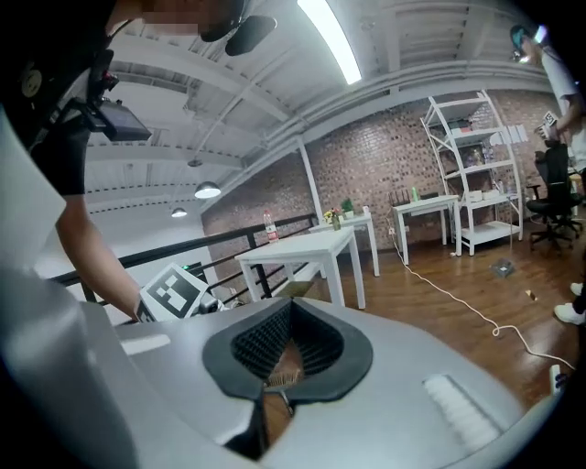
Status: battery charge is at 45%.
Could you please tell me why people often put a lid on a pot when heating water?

A lid keeps heat in, so the water boils faster.

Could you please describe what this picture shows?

A wide-angle view from a gripper shows a room with white tables, a white shelf unit, a brick wall and a wooden floor, with people at the left and right edges.

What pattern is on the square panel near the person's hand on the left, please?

A black-and-white marker pattern

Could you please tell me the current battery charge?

The battery charge is at 45%.

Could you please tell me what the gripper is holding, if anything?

The gripper does not appear to be holding anything.

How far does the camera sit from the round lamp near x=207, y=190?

2.28 m

